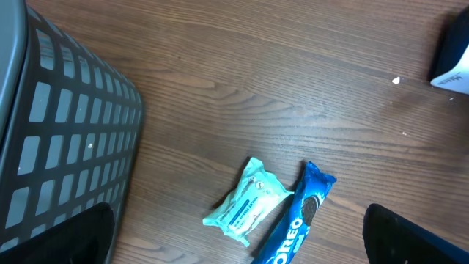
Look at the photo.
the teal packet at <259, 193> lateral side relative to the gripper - right
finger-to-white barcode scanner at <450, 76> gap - 15.6 in
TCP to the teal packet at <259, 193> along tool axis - 8.3 in
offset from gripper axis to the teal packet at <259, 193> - 1.4 in right; 6.5 in down
